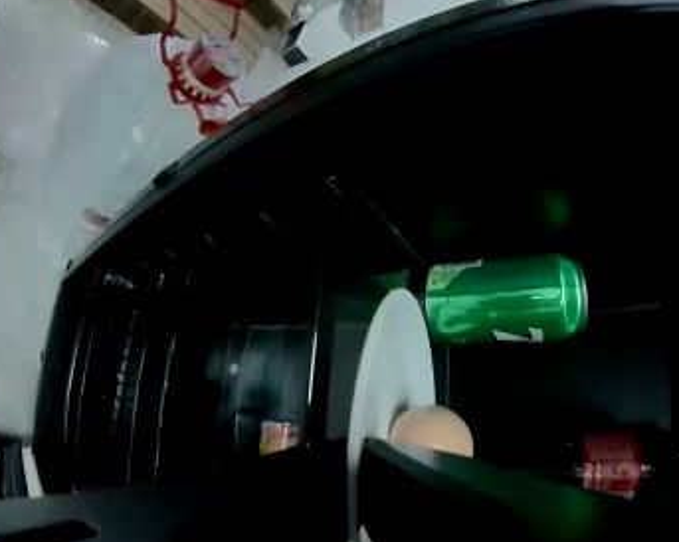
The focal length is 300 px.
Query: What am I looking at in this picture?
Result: A dark, mostly black container or compartment holds a shiny green can, a white plate-like disc, a rounded tan object and a red item, with a pale surface and a red wiry object outside it.
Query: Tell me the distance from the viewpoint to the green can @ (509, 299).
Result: around 17.3 cm
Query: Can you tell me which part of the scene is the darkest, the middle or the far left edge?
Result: The middle
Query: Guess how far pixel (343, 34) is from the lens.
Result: around 100.2 cm
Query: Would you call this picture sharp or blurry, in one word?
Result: Blurry
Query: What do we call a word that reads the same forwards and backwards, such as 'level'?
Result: It is called a palindrome.
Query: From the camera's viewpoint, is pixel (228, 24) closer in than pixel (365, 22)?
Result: yes
